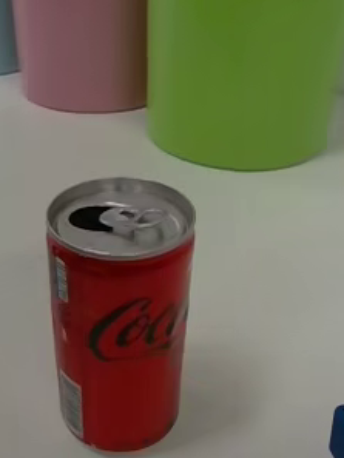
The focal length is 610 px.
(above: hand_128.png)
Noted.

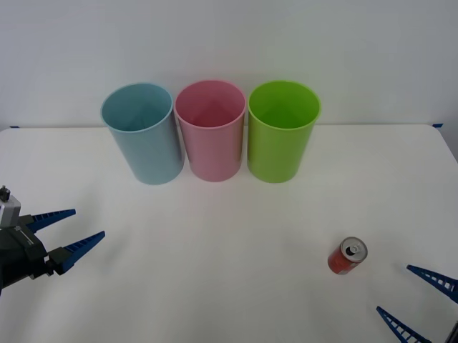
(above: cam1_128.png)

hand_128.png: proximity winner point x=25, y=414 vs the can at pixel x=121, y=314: The can at pixel x=121, y=314.
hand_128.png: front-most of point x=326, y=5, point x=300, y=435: Point x=300, y=435.
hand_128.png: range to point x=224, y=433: 10 inches.
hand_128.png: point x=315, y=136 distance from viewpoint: 19 inches.
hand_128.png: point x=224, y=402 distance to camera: 11 inches.
